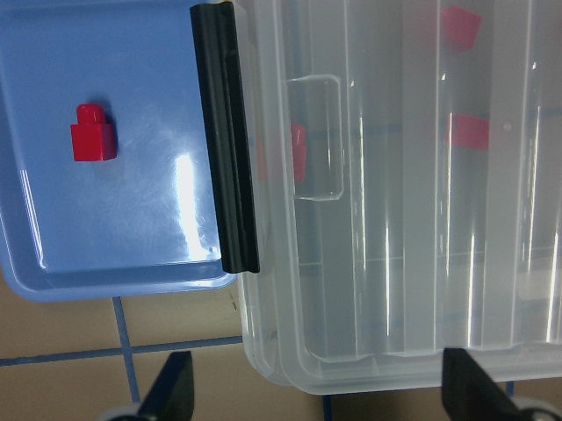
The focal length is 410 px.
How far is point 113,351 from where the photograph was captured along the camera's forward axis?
500 mm

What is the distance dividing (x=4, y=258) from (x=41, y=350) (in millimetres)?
131

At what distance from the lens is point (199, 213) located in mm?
462

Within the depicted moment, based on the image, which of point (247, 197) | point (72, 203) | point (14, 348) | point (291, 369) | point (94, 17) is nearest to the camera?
point (247, 197)

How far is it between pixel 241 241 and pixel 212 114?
8.7 centimetres

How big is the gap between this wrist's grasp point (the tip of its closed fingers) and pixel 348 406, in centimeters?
41.9

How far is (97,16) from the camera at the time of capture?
41.3 centimetres

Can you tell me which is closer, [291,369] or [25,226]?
[291,369]

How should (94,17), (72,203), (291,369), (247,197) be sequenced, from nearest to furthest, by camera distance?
(247,197) → (291,369) → (94,17) → (72,203)

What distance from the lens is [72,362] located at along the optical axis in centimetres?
50.2

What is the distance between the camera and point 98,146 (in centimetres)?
41.0

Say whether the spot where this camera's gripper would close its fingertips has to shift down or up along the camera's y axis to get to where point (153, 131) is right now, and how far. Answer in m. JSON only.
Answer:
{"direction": "up", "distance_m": 0.145}

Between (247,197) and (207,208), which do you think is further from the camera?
(207,208)

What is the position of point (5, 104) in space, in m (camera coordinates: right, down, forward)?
(-0.294, -0.114, 0.429)

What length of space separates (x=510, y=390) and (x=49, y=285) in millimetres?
580

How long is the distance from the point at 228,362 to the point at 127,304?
142mm

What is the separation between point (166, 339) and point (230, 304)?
92 millimetres

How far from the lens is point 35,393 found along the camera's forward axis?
510 mm

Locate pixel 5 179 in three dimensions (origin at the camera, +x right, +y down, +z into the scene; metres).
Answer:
(-0.297, -0.035, 0.434)

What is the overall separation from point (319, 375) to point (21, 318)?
38.3 cm

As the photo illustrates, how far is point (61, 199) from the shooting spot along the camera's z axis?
45.4 cm

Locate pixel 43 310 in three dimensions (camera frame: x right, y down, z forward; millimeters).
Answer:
(-286, 118, 484)

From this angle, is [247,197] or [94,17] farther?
[94,17]

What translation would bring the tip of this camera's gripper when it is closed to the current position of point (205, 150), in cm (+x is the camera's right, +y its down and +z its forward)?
(-9.8, -12.5, 28.4)

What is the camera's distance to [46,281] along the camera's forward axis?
461 millimetres

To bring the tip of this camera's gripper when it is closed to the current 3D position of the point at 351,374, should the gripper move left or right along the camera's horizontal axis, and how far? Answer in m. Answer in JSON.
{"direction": "right", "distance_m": 0.040}

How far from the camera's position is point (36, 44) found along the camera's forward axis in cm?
41.7
